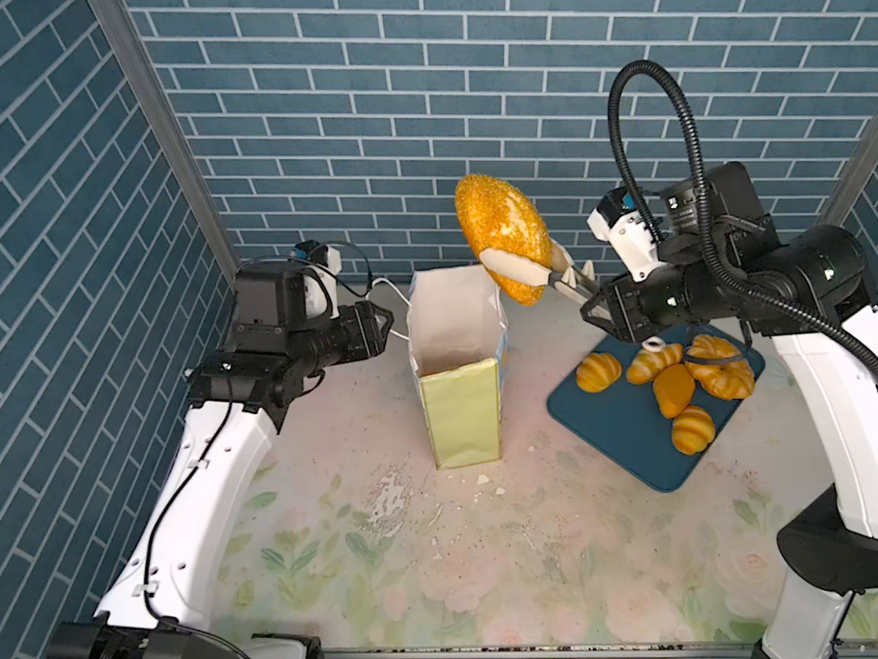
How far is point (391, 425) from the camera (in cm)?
103.4
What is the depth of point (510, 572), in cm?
86.6
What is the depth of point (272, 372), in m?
0.52
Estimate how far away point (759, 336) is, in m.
0.45
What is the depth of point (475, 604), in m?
0.83
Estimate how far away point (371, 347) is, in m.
0.68
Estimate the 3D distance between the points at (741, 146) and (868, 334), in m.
0.71
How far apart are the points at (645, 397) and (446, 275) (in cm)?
42.8
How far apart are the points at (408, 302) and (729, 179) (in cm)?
50.1
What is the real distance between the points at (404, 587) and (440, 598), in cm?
5.7
